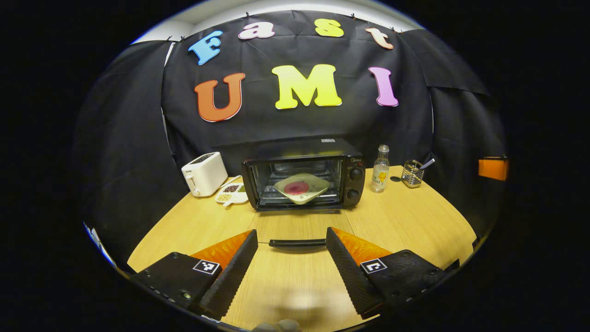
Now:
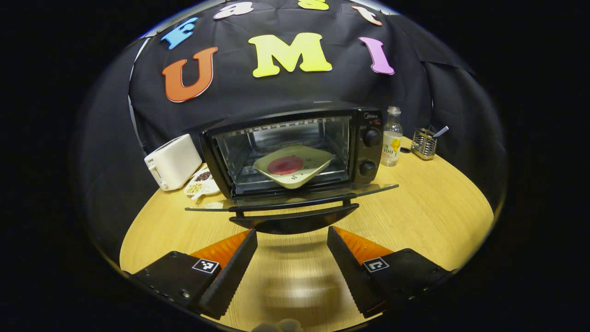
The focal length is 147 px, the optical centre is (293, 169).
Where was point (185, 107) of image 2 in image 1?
[215, 126]
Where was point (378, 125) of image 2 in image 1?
[361, 166]
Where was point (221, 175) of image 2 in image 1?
[252, 191]
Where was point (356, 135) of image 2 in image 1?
[345, 172]
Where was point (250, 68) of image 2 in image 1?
[273, 99]
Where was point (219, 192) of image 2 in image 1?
[246, 202]
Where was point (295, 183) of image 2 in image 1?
[302, 201]
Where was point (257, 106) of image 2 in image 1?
[278, 134]
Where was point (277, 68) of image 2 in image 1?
[296, 102]
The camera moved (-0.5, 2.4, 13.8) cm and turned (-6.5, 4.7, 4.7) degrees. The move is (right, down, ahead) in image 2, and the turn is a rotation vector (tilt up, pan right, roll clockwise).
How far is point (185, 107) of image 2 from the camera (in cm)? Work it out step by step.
Match in image 1: (215, 126)
Lens distortion: too large to triangulate
Estimated depth ≈ 46.1 cm
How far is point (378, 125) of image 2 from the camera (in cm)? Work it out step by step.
Match in image 1: (361, 166)
Lens distortion: too large to triangulate
Estimated depth ≈ 21.3 cm
